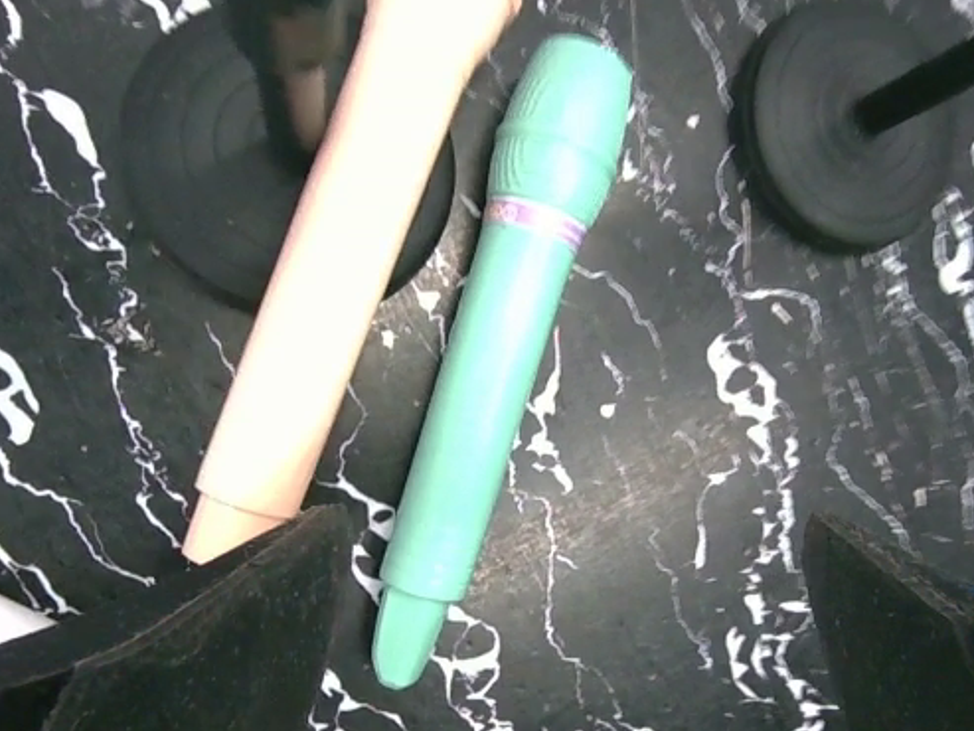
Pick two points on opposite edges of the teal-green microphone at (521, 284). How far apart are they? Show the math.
Actual size ≈ 23.3 cm
Endpoints: (416, 679), (587, 38)
Size in pixels = √((587 - 416)² + (679 - 38)²) = 663 px
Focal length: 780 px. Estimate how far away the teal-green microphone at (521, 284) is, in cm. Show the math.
Depth = focal length · actual size / size in pixels = 780 · 23.3 / 663 = 27.4 cm
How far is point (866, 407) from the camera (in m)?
0.356
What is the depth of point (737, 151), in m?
0.330
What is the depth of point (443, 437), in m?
0.266
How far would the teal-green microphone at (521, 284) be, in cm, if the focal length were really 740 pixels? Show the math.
Depth = focal length · actual size / size in pixels = 740 · 23.3 / 663 = 26.0 cm
